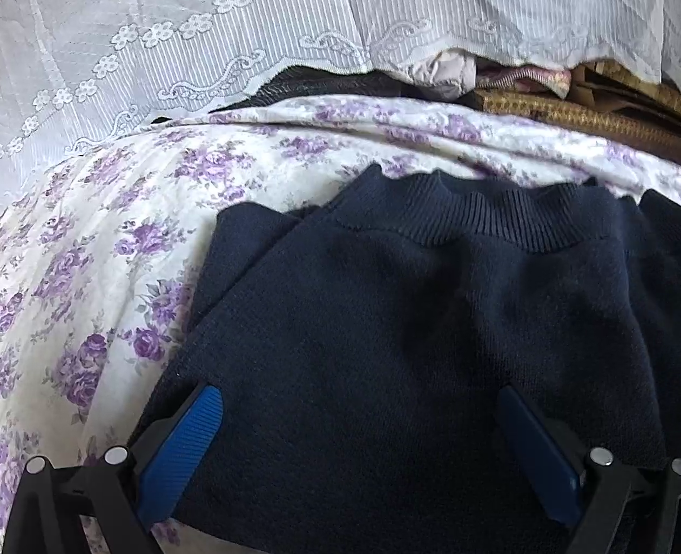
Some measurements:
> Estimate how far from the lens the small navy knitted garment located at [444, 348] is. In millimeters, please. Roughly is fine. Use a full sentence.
Seen from the camera, the small navy knitted garment located at [444, 348] lies at a depth of 123 millimetres.
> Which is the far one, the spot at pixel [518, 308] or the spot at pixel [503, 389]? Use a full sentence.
As for the spot at pixel [518, 308] and the spot at pixel [503, 389], the farther away is the spot at pixel [518, 308].
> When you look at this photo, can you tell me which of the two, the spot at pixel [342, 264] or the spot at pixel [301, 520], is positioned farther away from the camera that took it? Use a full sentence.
For the spot at pixel [342, 264] versus the spot at pixel [301, 520], the deeper object is the spot at pixel [342, 264].
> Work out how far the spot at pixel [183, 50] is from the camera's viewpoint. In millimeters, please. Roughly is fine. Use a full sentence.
As far as I can tell, the spot at pixel [183, 50] is 355 millimetres from the camera.
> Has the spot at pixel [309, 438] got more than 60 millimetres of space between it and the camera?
yes
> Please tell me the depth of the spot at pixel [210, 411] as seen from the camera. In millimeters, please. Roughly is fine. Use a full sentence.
Measured from the camera, the spot at pixel [210, 411] is 102 millimetres away.
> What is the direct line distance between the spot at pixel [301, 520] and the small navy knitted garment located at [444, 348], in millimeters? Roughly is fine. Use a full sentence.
From the spot at pixel [301, 520] to the small navy knitted garment located at [444, 348] it is 83 millimetres.
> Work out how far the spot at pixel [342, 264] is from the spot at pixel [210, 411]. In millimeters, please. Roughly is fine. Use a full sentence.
The distance from the spot at pixel [342, 264] to the spot at pixel [210, 411] is 90 millimetres.
